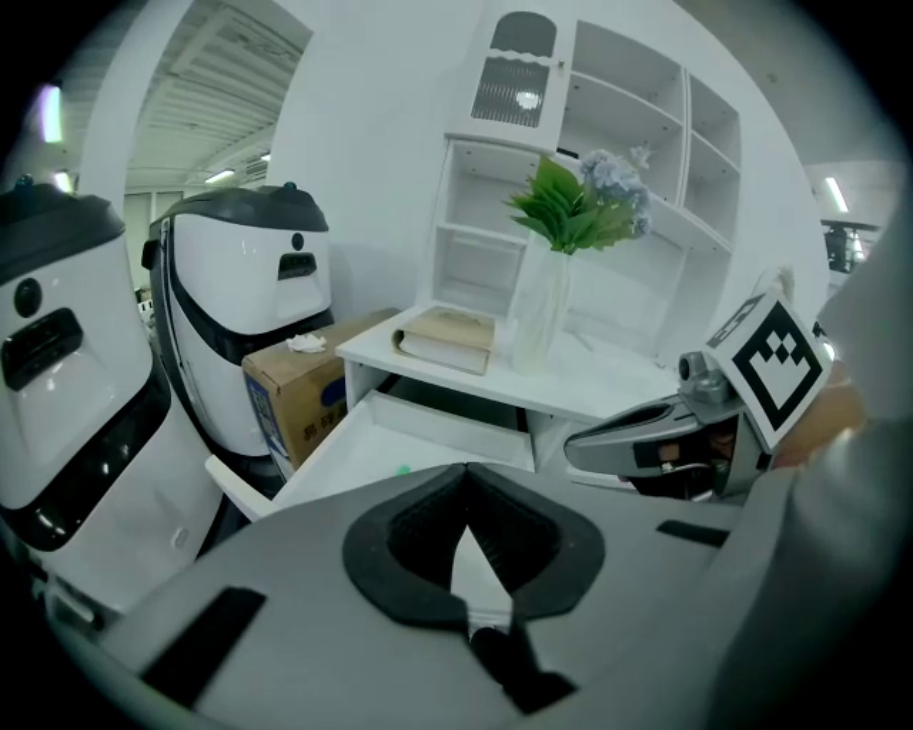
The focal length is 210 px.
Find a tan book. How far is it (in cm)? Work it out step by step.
Position in the image: (451, 338)
Edge pixels: (404, 325), (491, 348)
Size in the image = √((491 - 404)² + (348 - 325)²) = 90 px
True size ≈ 14.6 cm
Distance from the camera = focal length · true size / size in the image = 210 · 14.6 / 90 = 34.1 cm
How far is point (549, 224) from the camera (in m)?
0.269
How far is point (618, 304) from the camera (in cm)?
74.6
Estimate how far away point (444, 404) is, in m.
0.573
